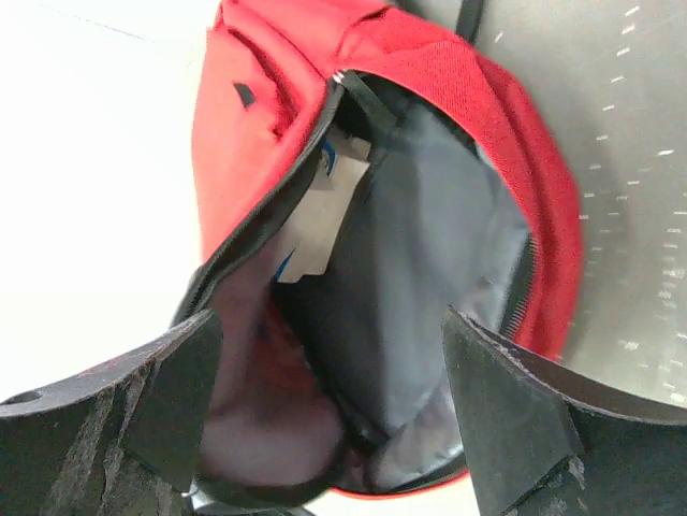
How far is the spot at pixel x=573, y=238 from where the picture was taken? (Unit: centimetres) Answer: about 20.2 centimetres
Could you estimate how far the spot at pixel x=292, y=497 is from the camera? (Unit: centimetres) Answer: about 26.1 centimetres
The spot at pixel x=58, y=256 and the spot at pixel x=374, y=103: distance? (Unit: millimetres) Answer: about 636 millimetres
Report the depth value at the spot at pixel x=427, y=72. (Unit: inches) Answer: about 8.3 inches
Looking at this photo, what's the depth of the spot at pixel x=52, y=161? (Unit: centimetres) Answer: about 69.1 centimetres
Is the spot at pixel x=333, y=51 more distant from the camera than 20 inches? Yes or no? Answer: no
